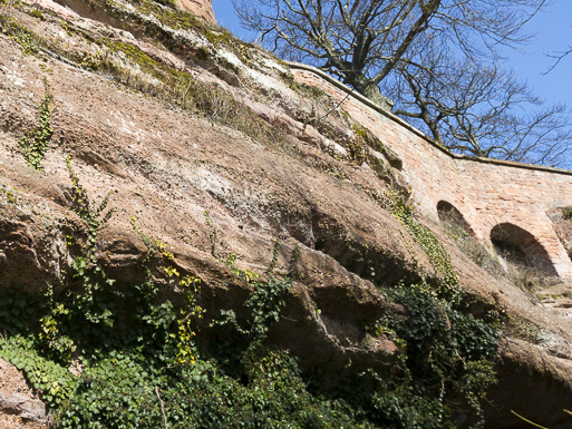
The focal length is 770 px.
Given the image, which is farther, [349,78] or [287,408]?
[349,78]

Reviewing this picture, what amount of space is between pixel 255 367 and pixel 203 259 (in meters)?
0.93

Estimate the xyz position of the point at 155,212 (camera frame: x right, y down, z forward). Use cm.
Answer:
(-94, -2, 549)

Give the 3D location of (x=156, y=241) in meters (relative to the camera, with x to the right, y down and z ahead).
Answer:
(-0.88, 0.18, 5.24)

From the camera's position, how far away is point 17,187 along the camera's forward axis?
4.45 metres

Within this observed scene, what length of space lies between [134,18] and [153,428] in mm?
4991

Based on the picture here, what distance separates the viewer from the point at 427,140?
14639 millimetres

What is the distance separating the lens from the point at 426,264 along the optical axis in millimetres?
8500

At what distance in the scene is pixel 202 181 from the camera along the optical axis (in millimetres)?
6237

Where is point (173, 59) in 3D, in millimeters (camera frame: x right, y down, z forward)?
(-1236, -1710, 8352)

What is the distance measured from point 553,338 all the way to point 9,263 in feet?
23.9

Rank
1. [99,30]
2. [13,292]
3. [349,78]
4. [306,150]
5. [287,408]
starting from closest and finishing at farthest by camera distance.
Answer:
[13,292], [287,408], [99,30], [306,150], [349,78]

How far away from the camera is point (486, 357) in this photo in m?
8.46

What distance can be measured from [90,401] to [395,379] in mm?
3743

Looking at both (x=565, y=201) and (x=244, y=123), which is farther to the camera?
(x=565, y=201)

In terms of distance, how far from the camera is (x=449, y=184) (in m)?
14.4

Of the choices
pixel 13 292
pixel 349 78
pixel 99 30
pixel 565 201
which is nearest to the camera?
pixel 13 292

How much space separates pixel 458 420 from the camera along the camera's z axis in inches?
335

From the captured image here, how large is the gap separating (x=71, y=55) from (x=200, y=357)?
276 cm

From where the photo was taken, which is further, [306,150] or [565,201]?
[565,201]

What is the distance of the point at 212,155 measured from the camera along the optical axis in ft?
21.5

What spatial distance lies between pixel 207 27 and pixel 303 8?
12060mm

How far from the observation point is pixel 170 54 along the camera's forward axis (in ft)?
27.7
